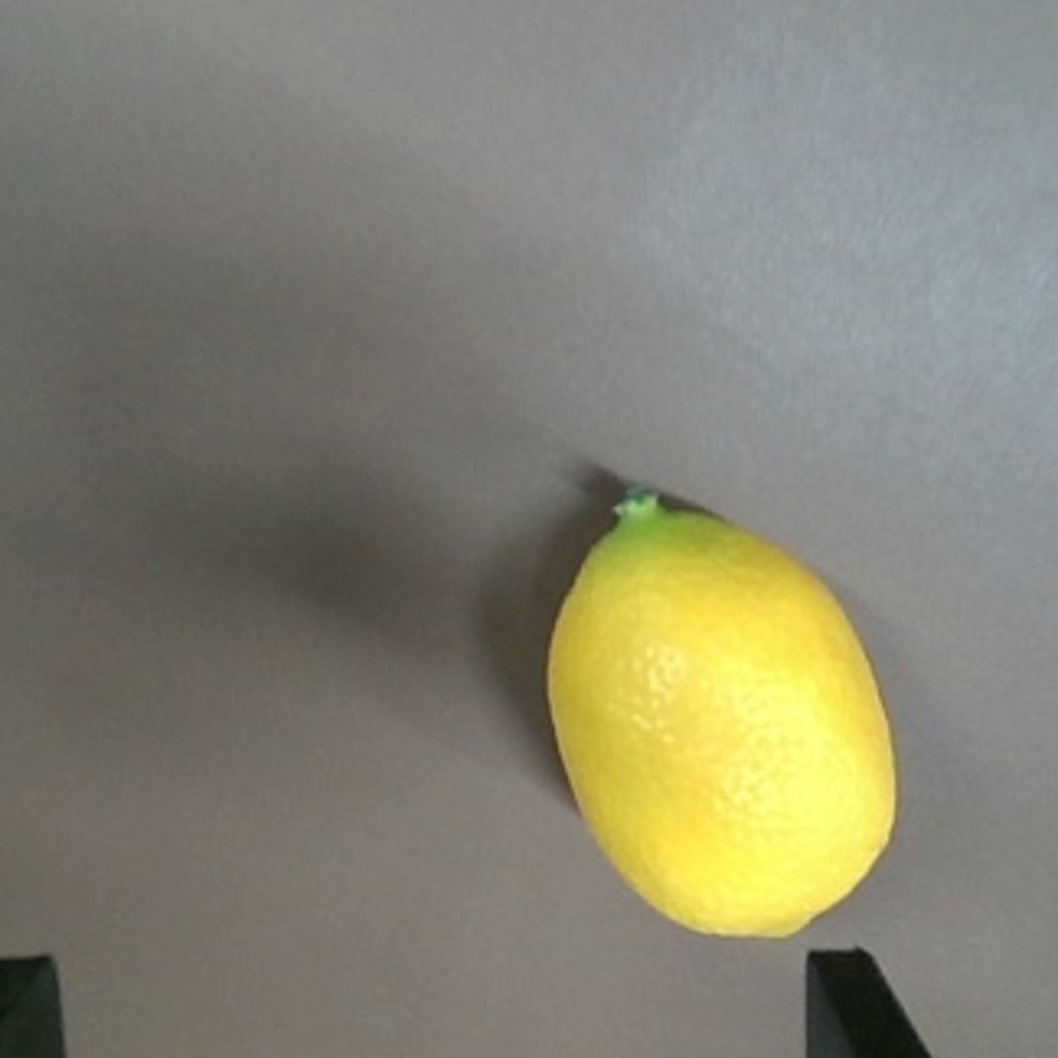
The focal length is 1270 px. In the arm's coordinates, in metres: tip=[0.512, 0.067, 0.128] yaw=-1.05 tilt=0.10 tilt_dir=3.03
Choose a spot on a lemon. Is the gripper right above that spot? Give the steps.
Lemon: at (726, 726)
Going straight down, the gripper lands at: (498, 675)
Offset right in the image ≈ 0.044 m
Offset up in the image ≈ 0.007 m (measured in the arm's xy plane; from this camera angle, the point appears below the landing spot)
Image right, in the arm's axes = (cos(yaw), sin(yaw)) = (cos(-1.05), sin(-1.05)) = (0.498, -0.867)
Image up, in the arm's axes = (-sin(yaw), cos(yaw)) = (0.867, 0.498)
Move = offset right × image right + offset up × image up = 0.044 × (0.498, -0.867) + 0.007 × (0.867, 0.498) = (0.028, -0.035) m
Goal = tip + move = (0.512, 0.067) + (0.028, -0.035) = (0.540, 0.032) m
Length of the move = √(0.028² + (-0.035)²) = 0.045 m
Lined up (within 0.02 m)? 0.045 ≥ 0.02, so no
